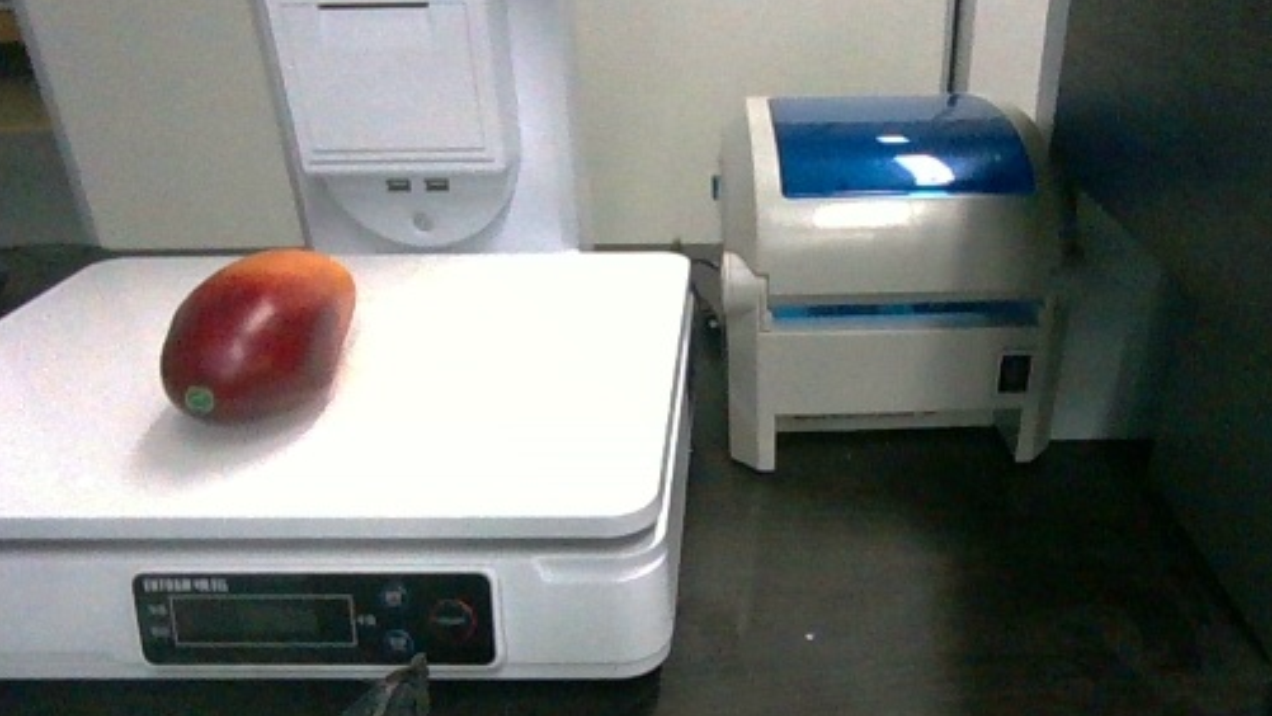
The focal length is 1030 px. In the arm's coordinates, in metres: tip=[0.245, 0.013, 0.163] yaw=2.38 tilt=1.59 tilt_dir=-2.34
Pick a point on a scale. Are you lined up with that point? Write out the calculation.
Scale: pixel (531, 567)
Going straight down, the gripper lands: below the picture
Offset right in the picture ≈ -0.084 m
Offset up in the picture ≈ 0.223 m
Picture right, in the arm's axes = (cos(yaw), sin(yaw)) = (cos(2.38), sin(2.38)) = (-0.724, 0.690)
Picture up, in the arm's axes = (-sin(yaw), cos(yaw)) = (-0.690, -0.724)
Move = offset right × picture right + offset up × picture up = -0.084 × (-0.724, 0.690) + 0.223 × (-0.690, -0.724) = (-0.093, -0.219) m
Target = tip + move = (0.245, 0.013) + (-0.093, -0.219) = (0.152, -0.206) m
Length of the move = √((-0.093)² + (-0.219)²) = 0.238 m
Lined up (within 0.02 m)? 0.238 ≥ 0.02, so no
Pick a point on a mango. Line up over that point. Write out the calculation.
Mango: pixel (255, 338)
Going straight down, the gripper lands: below the picture
Offset right in the picture ≈ -0.193 m
Offset up in the picture ≈ 0.281 m
Picture right, in the arm's axes = (cos(yaw), sin(yaw)) = (cos(2.38), sin(2.38)) = (-0.724, 0.690)
Picture up, in the arm's axes = (-sin(yaw), cos(yaw)) = (-0.690, -0.724)
Move = offset right × picture right + offset up × picture up = -0.193 × (-0.724, 0.690) + 0.281 × (-0.690, -0.724) = (-0.054, -0.337) m
Target = tip + move = (0.245, 0.013) + (-0.054, -0.337) = (0.191, -0.324) m
Length of the move = √((-0.054)² + (-0.337)²) = 0.341 m
Lined up before the move (within 0.02 m)? 0.341 ≥ 0.02, so no
